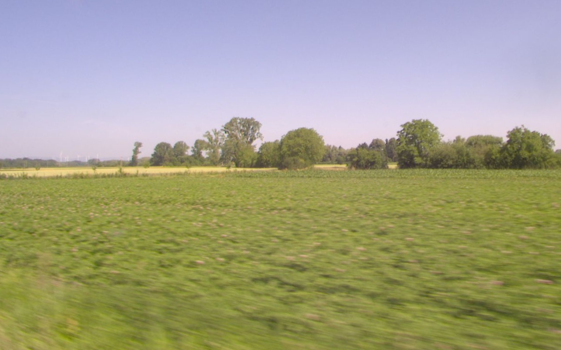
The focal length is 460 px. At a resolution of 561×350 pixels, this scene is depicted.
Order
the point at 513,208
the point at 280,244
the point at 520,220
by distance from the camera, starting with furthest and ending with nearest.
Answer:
the point at 513,208 > the point at 520,220 > the point at 280,244

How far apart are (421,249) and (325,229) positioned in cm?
388

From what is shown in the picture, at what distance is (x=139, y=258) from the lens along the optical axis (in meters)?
9.19

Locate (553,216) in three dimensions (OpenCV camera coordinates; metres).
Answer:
(9.47, 1.42, 14.79)

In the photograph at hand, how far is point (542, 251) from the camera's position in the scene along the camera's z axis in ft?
28.6

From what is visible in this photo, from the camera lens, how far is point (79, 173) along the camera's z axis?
3269 inches

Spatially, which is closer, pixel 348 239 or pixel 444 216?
pixel 348 239

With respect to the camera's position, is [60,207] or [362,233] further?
[60,207]

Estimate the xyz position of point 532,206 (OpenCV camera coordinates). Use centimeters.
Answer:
(1144, 139, 1948)

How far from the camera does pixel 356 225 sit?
13056 mm

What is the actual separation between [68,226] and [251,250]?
6588 mm

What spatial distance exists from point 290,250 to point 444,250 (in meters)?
3.14

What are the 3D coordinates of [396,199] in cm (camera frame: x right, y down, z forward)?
(633, 128, 2428)

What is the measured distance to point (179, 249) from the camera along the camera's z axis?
9348 millimetres

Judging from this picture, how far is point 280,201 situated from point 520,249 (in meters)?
16.5

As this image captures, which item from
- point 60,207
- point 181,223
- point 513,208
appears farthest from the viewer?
point 60,207

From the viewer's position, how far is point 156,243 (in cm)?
1026

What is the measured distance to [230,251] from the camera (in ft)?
28.2

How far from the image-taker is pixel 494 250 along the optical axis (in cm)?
950

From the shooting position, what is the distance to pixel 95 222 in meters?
14.4

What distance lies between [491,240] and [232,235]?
5906mm

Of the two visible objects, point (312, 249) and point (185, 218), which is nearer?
point (312, 249)

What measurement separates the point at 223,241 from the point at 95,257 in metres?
2.44
